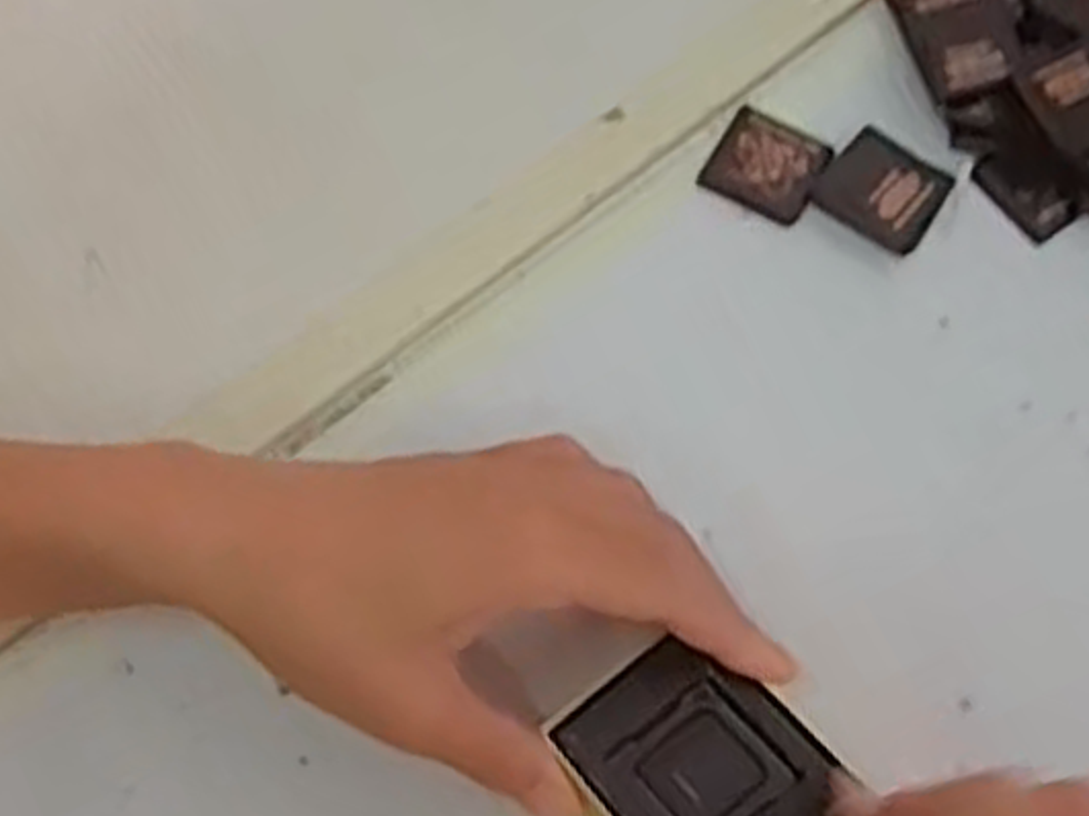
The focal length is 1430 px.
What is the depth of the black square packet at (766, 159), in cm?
45.6
